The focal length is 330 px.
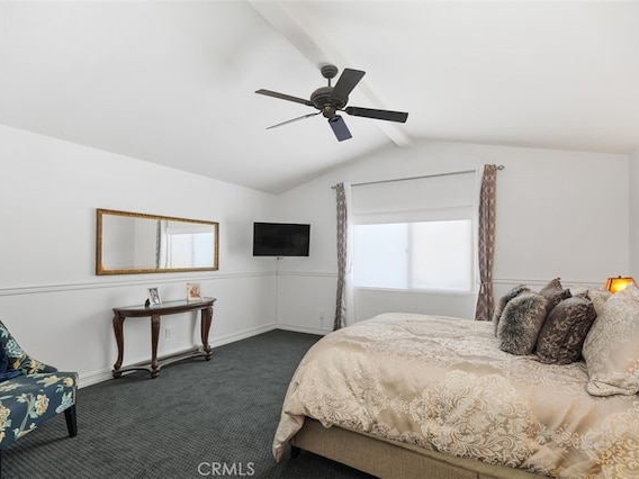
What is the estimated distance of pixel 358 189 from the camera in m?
5.20

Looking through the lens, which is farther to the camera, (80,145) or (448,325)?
(80,145)

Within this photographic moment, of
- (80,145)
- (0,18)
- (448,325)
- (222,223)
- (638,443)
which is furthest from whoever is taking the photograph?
(222,223)

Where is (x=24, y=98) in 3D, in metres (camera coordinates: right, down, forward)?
(-2.27, -1.09, 2.54)

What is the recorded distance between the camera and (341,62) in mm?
2586

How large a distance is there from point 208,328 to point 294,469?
8.12 ft

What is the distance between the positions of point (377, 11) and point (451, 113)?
1.73 m

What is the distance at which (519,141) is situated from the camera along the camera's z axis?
3865 millimetres

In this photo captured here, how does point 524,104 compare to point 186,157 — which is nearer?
point 524,104

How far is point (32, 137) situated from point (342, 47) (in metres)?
2.82

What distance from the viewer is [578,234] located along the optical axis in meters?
3.82

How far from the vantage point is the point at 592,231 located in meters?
3.75

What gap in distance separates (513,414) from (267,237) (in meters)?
4.06

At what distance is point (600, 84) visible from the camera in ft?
7.34

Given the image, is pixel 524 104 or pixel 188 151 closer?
pixel 524 104

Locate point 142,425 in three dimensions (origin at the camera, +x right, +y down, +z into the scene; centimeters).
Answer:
(-135, 142, 252)

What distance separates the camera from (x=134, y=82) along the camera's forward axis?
2.59 metres

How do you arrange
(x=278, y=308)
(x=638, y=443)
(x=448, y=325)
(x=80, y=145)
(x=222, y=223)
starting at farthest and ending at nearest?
1. (x=278, y=308)
2. (x=222, y=223)
3. (x=80, y=145)
4. (x=448, y=325)
5. (x=638, y=443)

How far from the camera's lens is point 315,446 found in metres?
2.01

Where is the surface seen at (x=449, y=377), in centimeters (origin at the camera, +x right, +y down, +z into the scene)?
(67, 71, 171)

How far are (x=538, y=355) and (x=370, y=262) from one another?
3320 mm

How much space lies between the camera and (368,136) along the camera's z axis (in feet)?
14.3

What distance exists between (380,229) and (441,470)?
3672 mm
